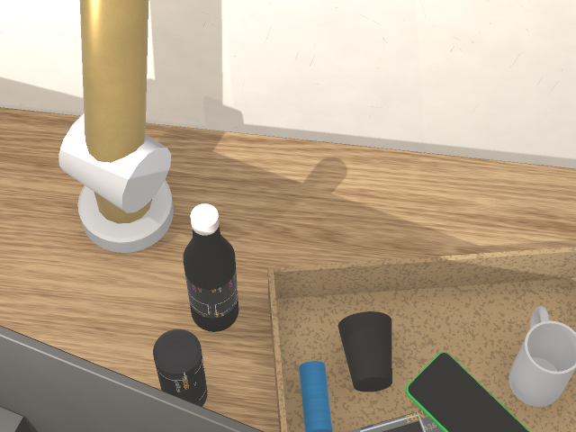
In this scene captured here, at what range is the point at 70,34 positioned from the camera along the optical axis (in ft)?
4.77

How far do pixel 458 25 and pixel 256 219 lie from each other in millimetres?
359

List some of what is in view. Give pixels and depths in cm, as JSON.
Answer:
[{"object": "can", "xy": [181, 365], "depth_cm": 118.7}, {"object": "bottle", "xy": [211, 273], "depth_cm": 123.0}]

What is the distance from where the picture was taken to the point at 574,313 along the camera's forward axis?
4.490 feet

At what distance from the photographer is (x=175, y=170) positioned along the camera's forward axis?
147.8 cm

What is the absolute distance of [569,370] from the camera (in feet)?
4.01

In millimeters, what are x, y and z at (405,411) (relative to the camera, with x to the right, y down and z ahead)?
(140, 233, 1300)

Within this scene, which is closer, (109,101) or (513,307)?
(109,101)

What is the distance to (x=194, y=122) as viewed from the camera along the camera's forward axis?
1592mm

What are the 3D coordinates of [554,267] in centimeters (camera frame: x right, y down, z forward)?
(33.4, 6.5, 136.5)

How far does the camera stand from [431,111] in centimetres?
149.8

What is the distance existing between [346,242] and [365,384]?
0.22 metres

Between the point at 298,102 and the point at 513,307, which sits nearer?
the point at 513,307

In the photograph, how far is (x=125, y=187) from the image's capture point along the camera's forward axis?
4.194 ft

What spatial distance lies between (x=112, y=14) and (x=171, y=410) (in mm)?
468

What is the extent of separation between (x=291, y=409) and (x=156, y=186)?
12.55 inches

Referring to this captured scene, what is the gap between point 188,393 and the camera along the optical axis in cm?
124.2

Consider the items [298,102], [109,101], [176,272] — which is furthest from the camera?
[298,102]
